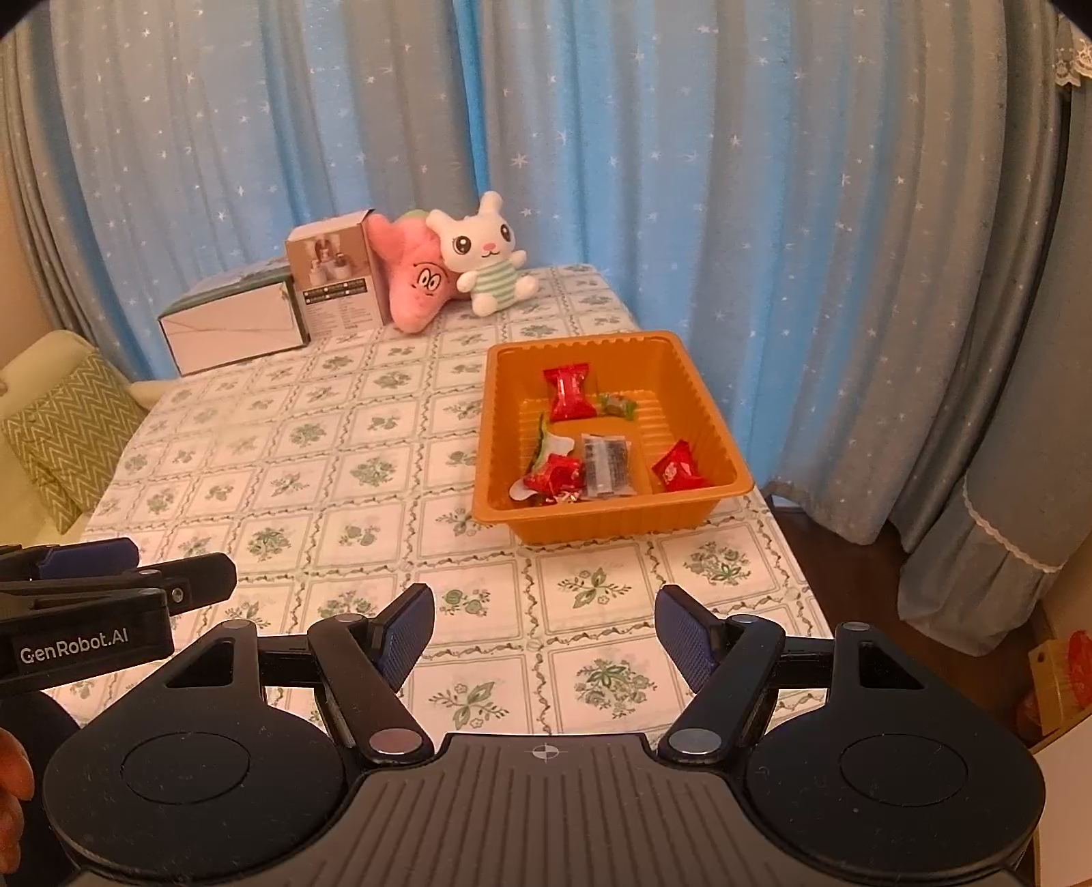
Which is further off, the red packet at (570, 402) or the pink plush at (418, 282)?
the pink plush
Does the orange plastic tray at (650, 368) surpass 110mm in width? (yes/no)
yes
